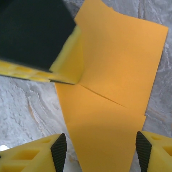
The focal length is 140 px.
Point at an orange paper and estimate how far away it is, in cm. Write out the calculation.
Pixel: (116, 71)
Endpoints: (80, 165), (127, 15)
Size in the image = √((127 - 80)² + (165 - 15)²) = 157 px
Real size ≈ 15.9 cm
Depth = focal length · real size / size in the image = 140 · 15.9 / 157 = 14.2 cm
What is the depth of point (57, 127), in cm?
12.7
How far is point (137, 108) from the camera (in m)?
0.129
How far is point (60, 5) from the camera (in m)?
0.080
